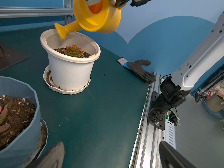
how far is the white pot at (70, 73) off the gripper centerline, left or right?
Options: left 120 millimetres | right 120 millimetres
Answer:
left 120 millimetres
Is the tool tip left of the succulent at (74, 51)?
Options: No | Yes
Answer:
No
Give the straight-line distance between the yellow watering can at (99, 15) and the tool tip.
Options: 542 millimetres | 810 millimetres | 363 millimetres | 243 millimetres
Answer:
243 millimetres
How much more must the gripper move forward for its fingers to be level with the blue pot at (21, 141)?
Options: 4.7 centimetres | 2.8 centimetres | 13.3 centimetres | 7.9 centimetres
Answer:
2.8 centimetres
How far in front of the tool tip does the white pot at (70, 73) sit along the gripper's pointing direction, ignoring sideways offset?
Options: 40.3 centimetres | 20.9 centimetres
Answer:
20.9 centimetres
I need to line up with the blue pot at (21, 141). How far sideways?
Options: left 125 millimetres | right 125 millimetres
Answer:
left 125 millimetres
